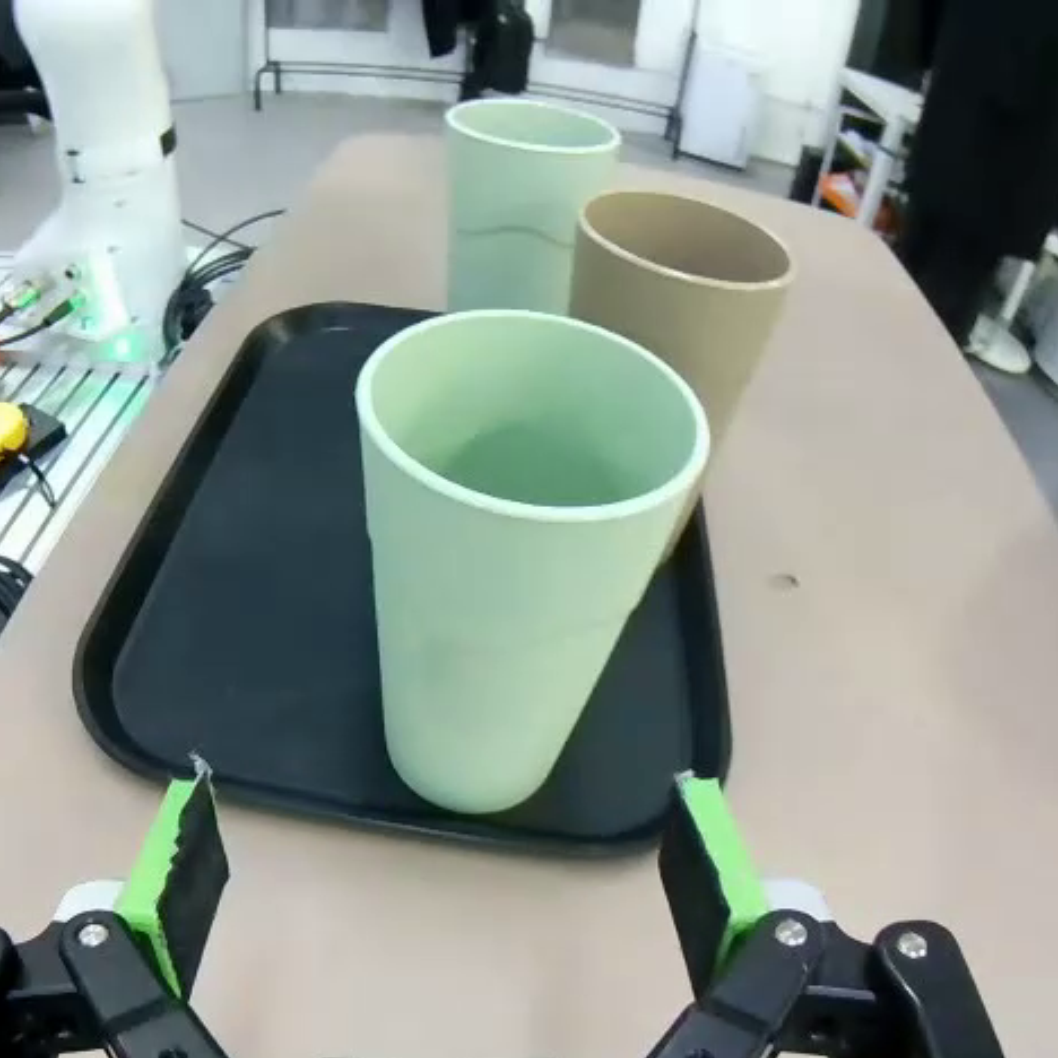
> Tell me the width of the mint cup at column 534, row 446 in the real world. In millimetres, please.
76 millimetres or so.
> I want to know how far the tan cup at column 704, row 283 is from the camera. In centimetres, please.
Roughly 24.9 centimetres from the viewpoint.
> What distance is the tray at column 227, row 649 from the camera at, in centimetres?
Its depth is about 32.6 centimetres.
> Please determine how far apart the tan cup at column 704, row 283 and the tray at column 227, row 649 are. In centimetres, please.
Looks like 22.8 centimetres.
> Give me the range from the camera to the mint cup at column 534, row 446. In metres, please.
Estimated at 0.250 metres.
